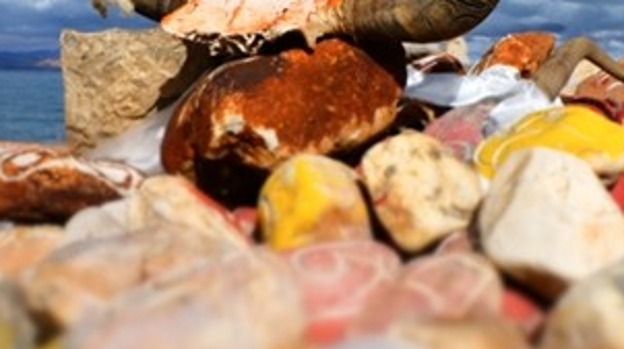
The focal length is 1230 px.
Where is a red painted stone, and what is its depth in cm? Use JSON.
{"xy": [282, 110], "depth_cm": 165.2}
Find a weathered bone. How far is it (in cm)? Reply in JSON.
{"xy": [329, 3], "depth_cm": 190.9}
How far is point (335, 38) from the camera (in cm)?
186.2
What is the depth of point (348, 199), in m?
1.367
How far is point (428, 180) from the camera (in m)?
1.343
